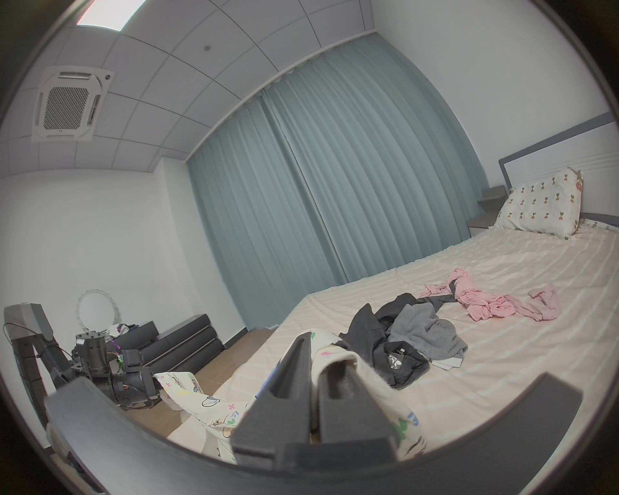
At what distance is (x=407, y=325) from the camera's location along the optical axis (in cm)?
42.9

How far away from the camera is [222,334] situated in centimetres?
188.8

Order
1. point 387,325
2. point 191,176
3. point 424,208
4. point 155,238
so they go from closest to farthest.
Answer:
point 387,325 → point 424,208 → point 155,238 → point 191,176

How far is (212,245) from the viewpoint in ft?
7.21

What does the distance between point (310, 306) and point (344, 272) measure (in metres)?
0.60

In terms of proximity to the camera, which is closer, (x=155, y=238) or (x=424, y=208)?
(x=424, y=208)

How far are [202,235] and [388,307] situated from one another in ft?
8.05

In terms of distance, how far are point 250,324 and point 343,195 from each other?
2.09 meters

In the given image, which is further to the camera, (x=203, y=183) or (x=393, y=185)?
(x=203, y=183)

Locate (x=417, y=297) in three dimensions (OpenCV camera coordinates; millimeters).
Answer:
(483, 222, 647)

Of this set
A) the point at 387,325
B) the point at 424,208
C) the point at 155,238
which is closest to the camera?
the point at 387,325

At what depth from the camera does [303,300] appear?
1373 millimetres

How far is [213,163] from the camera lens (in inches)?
78.33

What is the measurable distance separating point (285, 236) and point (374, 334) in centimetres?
147.8

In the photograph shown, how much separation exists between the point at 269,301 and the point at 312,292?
2.023 ft

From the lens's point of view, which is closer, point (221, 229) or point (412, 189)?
point (412, 189)

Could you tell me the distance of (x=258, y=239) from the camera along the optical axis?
1.91 meters

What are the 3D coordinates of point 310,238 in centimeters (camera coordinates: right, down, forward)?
(1.3, -8.7, 169.0)

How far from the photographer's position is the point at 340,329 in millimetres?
706

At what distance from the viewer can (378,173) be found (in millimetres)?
1372

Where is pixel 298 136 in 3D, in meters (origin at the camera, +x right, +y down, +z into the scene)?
(-0.108, -1.160, 1.547)

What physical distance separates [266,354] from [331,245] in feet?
3.72

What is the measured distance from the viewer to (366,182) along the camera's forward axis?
142.3cm
